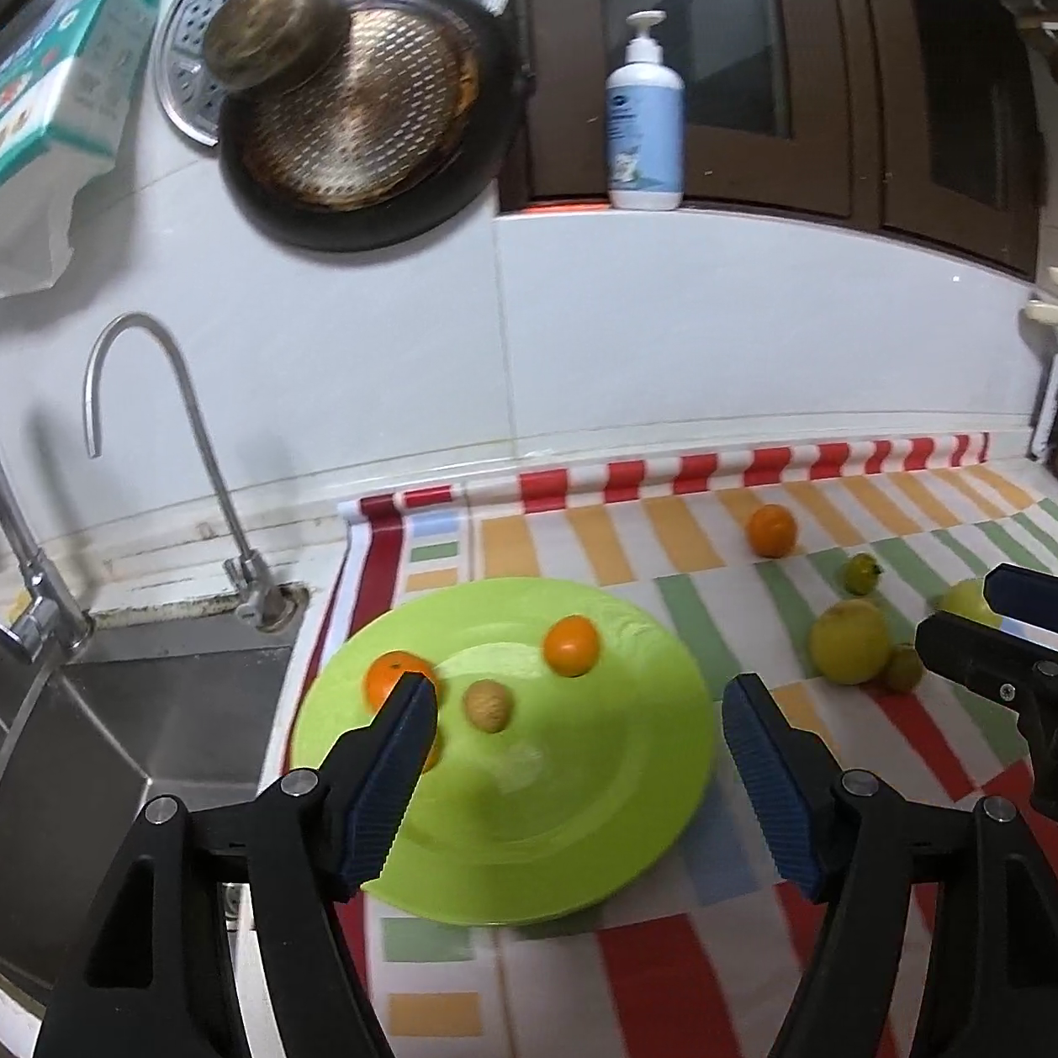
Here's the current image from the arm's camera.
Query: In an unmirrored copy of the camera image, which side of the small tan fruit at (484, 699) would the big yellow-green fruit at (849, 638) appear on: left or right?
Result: Right.
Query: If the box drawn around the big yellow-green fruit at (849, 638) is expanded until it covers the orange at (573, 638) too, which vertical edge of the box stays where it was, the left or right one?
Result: Right.
